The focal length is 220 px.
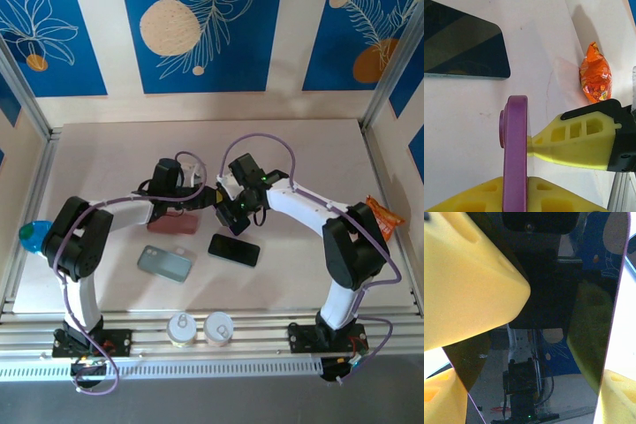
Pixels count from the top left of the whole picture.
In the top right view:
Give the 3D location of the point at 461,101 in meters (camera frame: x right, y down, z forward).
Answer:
(-0.066, -0.004, 0.204)

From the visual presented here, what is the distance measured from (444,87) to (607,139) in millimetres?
142

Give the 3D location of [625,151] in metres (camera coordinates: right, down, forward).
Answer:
(0.062, 0.030, 0.146)

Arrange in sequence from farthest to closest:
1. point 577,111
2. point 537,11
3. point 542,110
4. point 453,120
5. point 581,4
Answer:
point 581,4 > point 537,11 > point 542,110 > point 453,120 > point 577,111

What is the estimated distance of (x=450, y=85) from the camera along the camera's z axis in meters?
0.197

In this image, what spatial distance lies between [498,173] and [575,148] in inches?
4.28

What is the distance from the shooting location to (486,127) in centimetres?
22.4

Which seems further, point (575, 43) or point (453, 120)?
point (575, 43)

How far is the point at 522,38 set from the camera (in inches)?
12.98

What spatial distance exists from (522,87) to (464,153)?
136 mm

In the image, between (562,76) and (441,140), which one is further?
(562,76)

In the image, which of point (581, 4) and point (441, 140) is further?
point (581, 4)

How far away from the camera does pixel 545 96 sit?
348 millimetres

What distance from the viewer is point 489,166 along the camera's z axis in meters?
0.215

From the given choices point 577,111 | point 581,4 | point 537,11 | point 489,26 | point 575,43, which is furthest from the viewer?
point 581,4

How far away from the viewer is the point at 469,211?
0.069 m

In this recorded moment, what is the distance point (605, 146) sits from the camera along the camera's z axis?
0.142 meters

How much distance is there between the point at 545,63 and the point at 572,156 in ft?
0.800

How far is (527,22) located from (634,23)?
0.332 metres

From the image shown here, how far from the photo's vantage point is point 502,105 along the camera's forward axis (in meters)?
0.255

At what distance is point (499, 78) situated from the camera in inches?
9.87

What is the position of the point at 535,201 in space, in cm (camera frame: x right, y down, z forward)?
(0.2, 3.1, 7.0)
